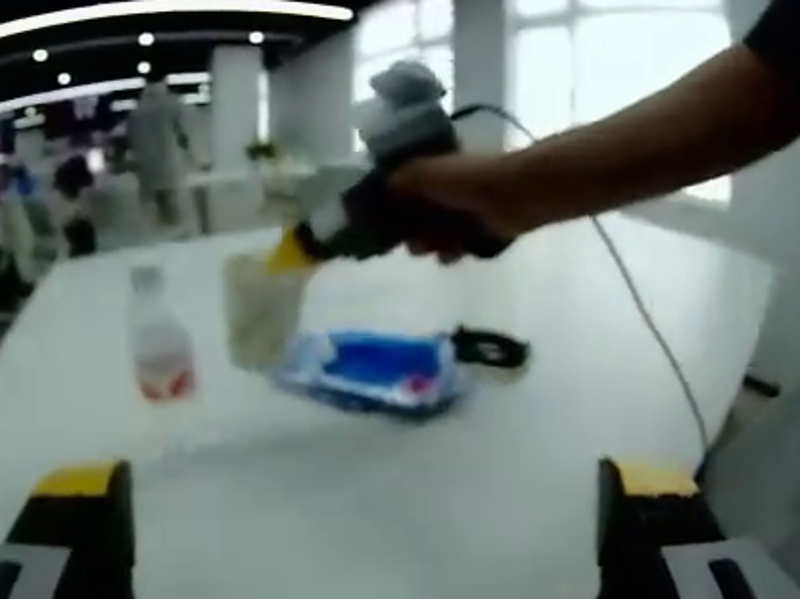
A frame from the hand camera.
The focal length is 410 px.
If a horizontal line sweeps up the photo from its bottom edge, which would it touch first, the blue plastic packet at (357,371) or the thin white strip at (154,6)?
The blue plastic packet.
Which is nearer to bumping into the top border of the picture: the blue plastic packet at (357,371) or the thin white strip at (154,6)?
The thin white strip.
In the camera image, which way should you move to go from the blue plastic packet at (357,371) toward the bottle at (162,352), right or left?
Left.
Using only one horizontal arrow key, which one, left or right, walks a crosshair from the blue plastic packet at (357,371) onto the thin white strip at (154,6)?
Left.
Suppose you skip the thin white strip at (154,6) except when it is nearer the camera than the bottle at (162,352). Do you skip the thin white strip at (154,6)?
Yes.
